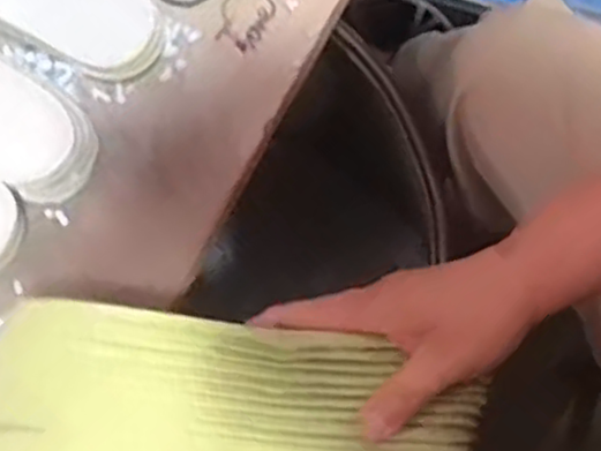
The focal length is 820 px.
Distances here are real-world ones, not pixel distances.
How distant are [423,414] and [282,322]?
89mm

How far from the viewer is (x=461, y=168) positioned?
0.621 meters

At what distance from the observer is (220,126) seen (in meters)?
0.595

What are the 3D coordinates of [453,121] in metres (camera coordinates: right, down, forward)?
(0.115, -0.078, 0.600)

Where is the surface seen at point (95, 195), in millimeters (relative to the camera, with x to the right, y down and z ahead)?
(-139, -22, 592)

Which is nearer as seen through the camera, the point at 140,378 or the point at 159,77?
the point at 140,378

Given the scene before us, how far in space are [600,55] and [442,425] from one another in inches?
11.21

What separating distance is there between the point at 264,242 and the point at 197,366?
618mm

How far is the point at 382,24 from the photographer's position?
1.063 meters

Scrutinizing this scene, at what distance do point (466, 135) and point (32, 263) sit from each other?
12.36 inches

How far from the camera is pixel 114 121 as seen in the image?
1.966 feet

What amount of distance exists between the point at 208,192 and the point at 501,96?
21.6 cm

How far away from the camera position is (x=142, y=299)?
577 mm

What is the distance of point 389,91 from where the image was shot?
602 mm

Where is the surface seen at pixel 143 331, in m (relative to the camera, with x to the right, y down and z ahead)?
(-0.075, 0.051, 0.420)

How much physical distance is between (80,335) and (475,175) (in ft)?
1.071

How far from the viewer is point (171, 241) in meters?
0.584

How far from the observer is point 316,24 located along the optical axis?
0.601m

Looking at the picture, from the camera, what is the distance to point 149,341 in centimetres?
41.8
